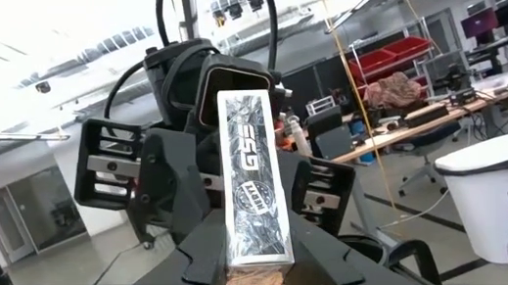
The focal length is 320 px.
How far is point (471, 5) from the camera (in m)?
4.374
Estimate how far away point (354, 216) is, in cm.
299.0
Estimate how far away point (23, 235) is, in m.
4.774
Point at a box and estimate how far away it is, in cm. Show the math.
Pixel: (259, 254)
Endpoints: (226, 204), (285, 201)
Span in the image = √((285 − 226)² + (204 − 201)²) = 59 px
True span ≈ 1.8 cm
Depth = focal length × true span / span in the image = 320 × 1.8 / 59 = 9.8 cm
